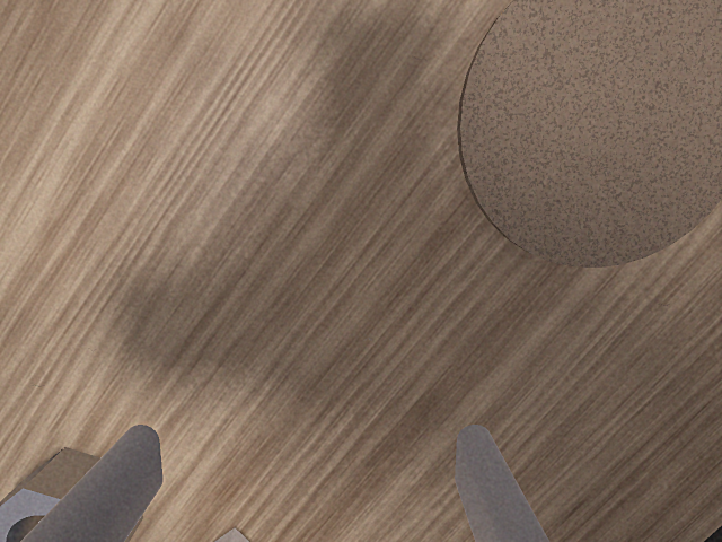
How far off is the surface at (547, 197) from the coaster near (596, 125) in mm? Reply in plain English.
It comes to 24 mm.
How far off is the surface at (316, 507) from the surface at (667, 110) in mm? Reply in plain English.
It comes to 177 mm.
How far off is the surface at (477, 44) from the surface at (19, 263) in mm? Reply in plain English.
It comes to 156 mm.
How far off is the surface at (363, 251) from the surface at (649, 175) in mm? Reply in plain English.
It comes to 91 mm.
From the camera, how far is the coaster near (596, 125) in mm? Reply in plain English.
The depth is 127 mm.
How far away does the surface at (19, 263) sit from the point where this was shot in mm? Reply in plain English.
Estimated at 135 mm.
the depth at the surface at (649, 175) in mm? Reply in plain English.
I'd say 131 mm.
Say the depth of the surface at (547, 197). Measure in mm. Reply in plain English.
It's about 132 mm away.
